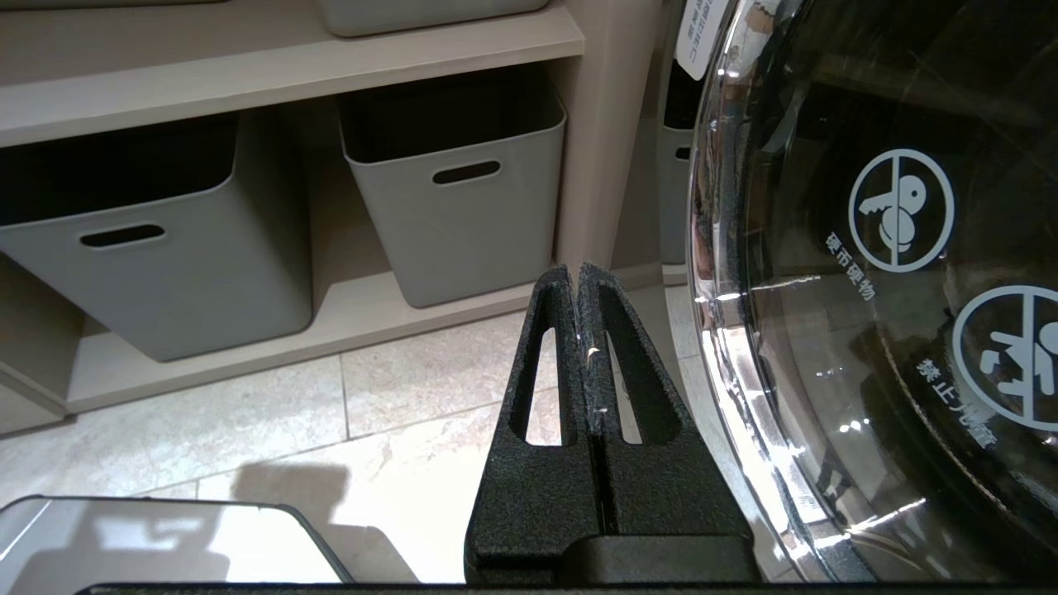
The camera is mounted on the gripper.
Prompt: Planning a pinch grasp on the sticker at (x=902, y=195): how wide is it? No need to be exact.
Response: 4 cm

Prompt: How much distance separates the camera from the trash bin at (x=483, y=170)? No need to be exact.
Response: 61 cm

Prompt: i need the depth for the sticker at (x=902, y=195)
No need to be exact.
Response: 22 cm

